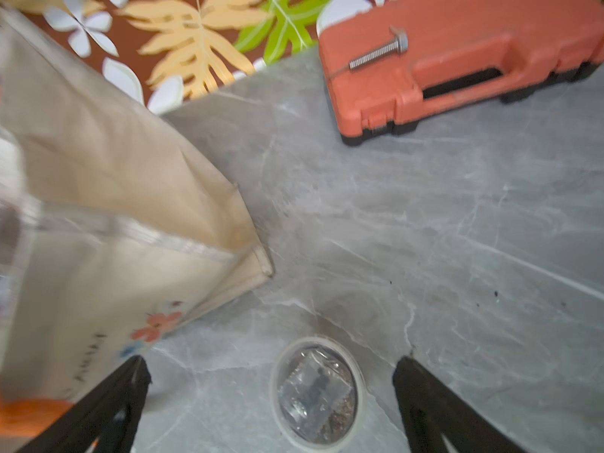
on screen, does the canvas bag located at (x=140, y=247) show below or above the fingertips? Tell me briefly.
The canvas bag located at (x=140, y=247) appears above the fingertips in the image.
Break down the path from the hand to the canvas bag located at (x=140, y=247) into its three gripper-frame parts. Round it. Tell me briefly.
0.08m to the left, 0.01m up and 0.06m forward in the gripper frame.
